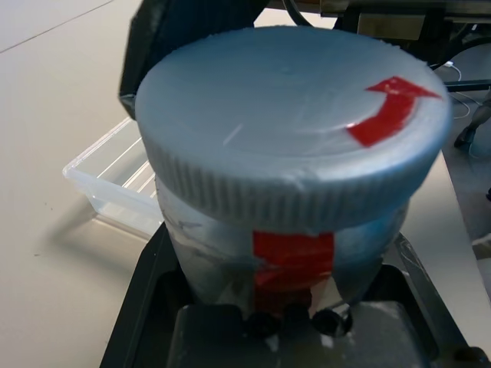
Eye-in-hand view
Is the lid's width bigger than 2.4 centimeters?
Yes.
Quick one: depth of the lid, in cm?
5.6 centimeters.
